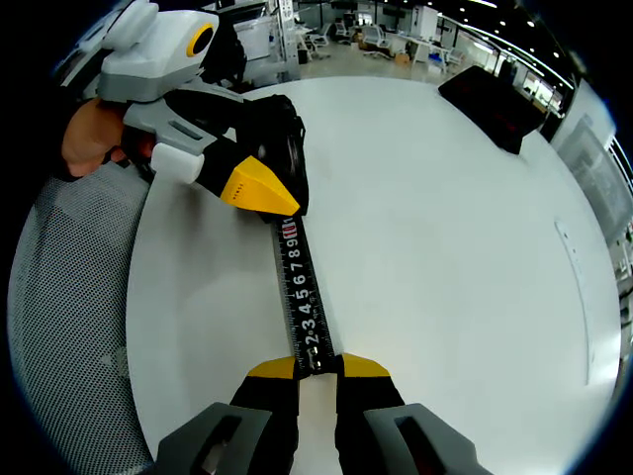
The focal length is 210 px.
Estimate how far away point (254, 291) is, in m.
0.15
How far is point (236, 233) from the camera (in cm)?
17.4
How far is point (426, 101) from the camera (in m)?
0.27
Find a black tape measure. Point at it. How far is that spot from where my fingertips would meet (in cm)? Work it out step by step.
Where the fingertips would meet: pixel (324, 347), depth ≈ 12.5 cm
Black tape measure: pixel (302, 302), depth ≈ 12.1 cm
Forward = object depth − fingertip depth = 12.1 − 12.5 = -0.4 cm
Right of the fingertips ≈ -1.3 cm
Down from the fingertips ≈ -3.2 cm
Distance = √(forward² + right² + down²) = √((-0.4)² + (-1.3)² + (-3.2)²) = 3.5 cm
